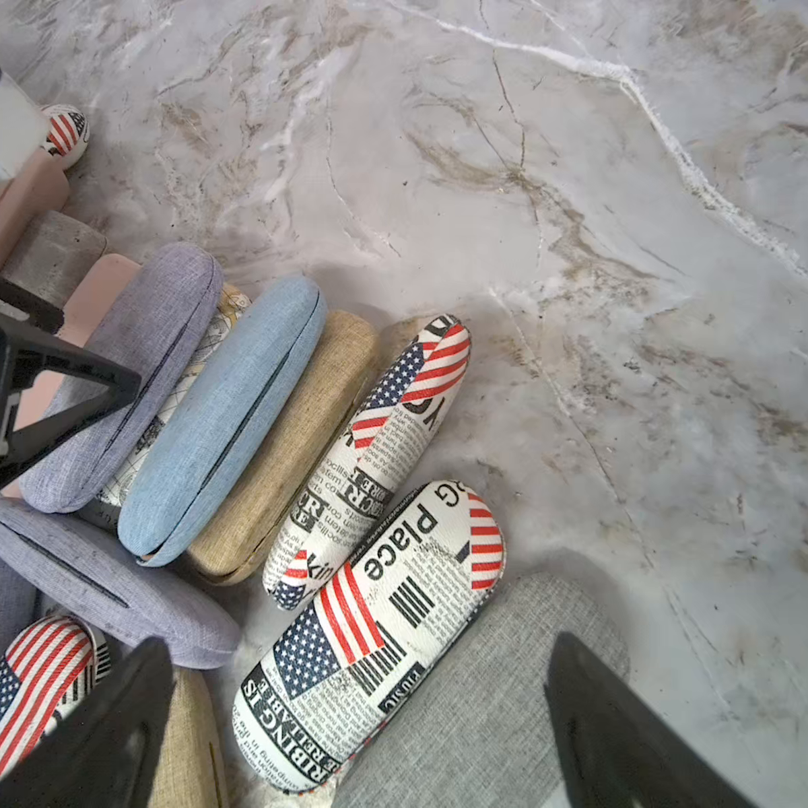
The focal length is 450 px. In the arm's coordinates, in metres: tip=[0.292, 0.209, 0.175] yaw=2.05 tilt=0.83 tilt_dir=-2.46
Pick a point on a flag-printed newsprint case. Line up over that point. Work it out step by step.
Flag-printed newsprint case: at (384, 618)
Going straight down, the gripper lands at: (419, 614)
Offset right in the image ≈ -0.016 m
Offset up in the image ≈ -0.002 m
Image right, in the arm's axes = (cos(yaw), sin(yaw)) = (cos(2.05), sin(2.05)) = (-0.461, 0.887)
Image up, in the arm's axes = (-sin(yaw), cos(yaw)) = (-0.887, -0.461)
Move = offset right × image right + offset up × image up = -0.016 × (-0.461, 0.887) + (-0.002) × (-0.887, -0.461) = (0.009, -0.013) m
New position = tip + move = (0.292, 0.209) + (0.009, -0.013) = (0.301, 0.196) m
Length of the move = √(0.009² + (-0.013)²) = 0.016 m
Lined up before the move (within 0.02 m)? 0.016 < 0.02, so yes
